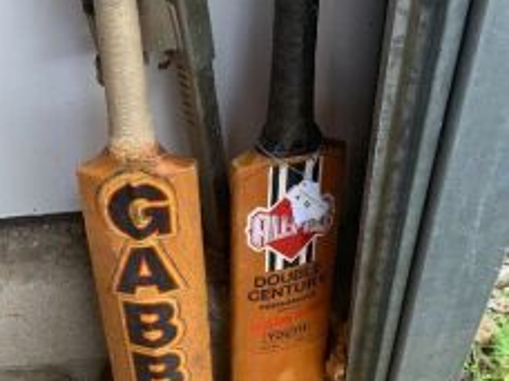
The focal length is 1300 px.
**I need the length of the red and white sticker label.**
113 millimeters

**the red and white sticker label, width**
72 millimeters

